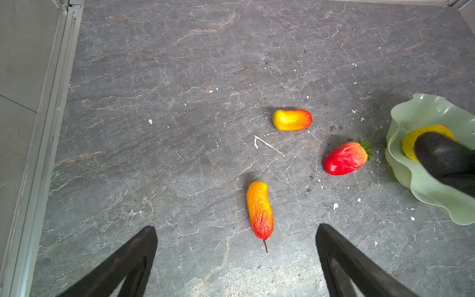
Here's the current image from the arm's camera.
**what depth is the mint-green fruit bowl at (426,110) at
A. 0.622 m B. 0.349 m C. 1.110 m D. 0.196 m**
B

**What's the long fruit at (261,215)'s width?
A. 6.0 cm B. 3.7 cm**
B

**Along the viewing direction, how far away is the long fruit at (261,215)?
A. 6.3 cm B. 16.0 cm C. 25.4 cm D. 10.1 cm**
C

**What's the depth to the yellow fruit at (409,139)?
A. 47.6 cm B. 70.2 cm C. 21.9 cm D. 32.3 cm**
D

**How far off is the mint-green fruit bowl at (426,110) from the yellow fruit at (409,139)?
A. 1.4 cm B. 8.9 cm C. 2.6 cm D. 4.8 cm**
B

